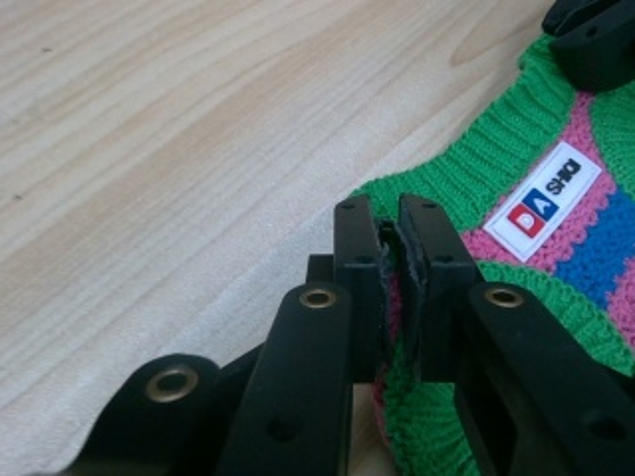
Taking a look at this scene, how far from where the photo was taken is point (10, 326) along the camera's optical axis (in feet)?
0.364

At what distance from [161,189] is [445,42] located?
0.105m

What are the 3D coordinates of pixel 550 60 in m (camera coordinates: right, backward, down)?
(0.073, -0.129, -0.056)

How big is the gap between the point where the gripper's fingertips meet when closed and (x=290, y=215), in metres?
0.030

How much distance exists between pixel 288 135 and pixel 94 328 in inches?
2.88

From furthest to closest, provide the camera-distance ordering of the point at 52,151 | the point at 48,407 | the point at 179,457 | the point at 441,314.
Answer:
the point at 52,151
the point at 48,407
the point at 441,314
the point at 179,457

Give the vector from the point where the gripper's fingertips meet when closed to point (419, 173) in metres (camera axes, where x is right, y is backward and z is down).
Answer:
(0.009, -0.008, -0.020)

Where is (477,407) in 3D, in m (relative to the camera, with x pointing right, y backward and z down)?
(0.024, -0.062, 0.025)

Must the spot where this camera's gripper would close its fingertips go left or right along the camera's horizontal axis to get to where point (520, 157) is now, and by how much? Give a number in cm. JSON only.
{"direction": "right", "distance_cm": 4.0}

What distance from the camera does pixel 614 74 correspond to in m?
0.118

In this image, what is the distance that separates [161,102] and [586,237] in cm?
13.0

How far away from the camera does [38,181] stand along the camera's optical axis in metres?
0.126

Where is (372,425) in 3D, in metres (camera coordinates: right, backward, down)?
(0.012, -0.096, 0.042)

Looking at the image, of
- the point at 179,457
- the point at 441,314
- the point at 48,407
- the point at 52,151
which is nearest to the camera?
the point at 179,457

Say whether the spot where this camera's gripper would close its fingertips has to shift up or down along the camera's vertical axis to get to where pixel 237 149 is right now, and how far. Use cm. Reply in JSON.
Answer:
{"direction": "up", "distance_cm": 2.8}

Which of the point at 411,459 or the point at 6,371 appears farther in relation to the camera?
the point at 6,371

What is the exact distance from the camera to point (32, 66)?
0.465ft

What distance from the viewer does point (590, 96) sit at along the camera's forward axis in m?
0.127

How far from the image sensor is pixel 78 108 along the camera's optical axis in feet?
0.445

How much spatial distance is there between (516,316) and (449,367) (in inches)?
0.70

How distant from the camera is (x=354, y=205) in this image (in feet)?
0.323

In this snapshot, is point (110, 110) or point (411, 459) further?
point (110, 110)

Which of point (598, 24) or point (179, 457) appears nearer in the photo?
point (179, 457)

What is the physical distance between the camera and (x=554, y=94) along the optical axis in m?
0.126

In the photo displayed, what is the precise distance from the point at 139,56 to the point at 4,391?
0.102 m

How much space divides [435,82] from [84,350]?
0.127 metres

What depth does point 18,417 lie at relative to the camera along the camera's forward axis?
4.06 inches
